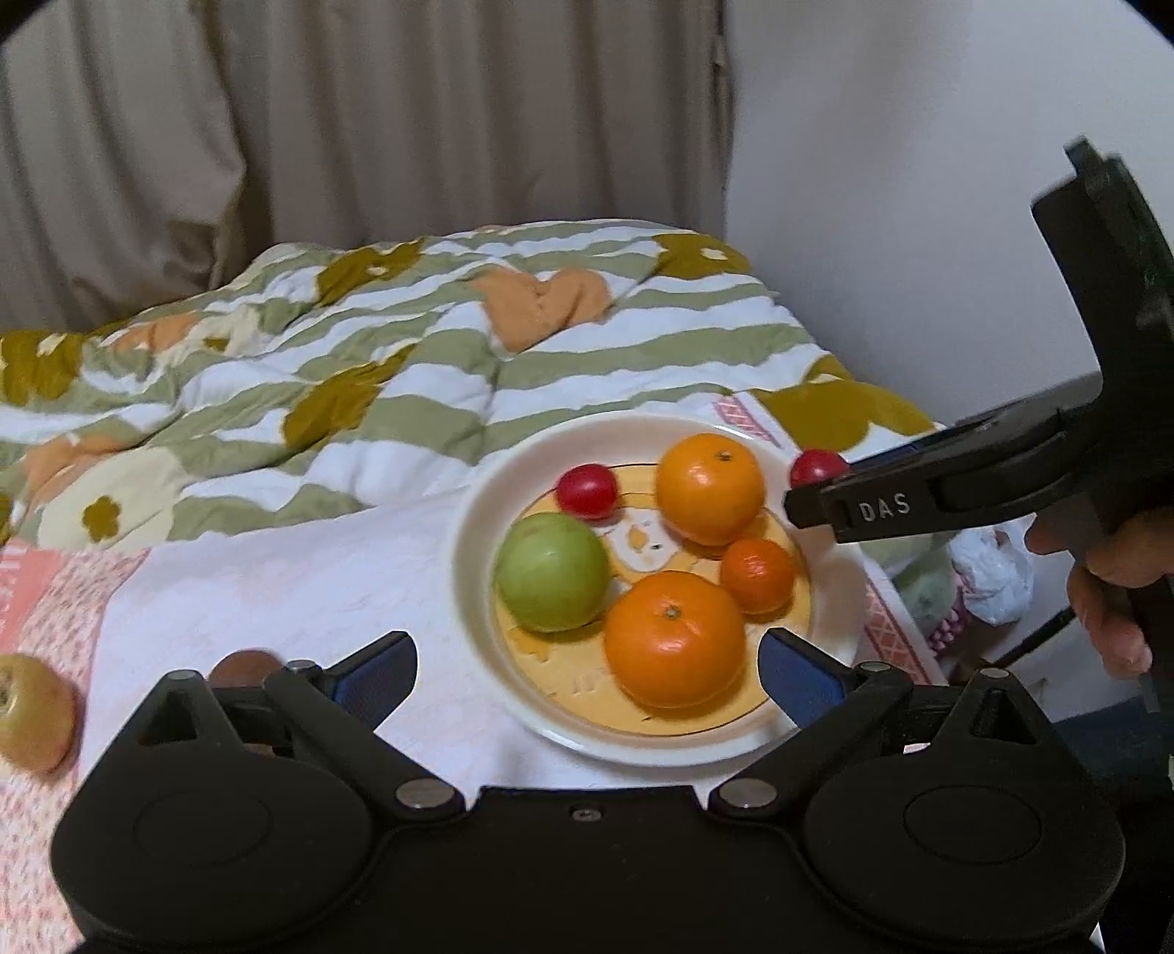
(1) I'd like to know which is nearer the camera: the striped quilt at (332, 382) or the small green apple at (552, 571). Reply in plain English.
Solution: When the striped quilt at (332, 382) and the small green apple at (552, 571) are compared by distance to the camera, the closer is the small green apple.
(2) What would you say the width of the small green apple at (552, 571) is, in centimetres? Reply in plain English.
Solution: To fit around the small green apple at (552, 571), the fingers should spread 5.0 cm.
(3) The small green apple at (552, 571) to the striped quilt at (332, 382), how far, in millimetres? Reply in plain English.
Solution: The estimated distance from the striped quilt at (332, 382) to the small green apple at (552, 571) is 591 mm.
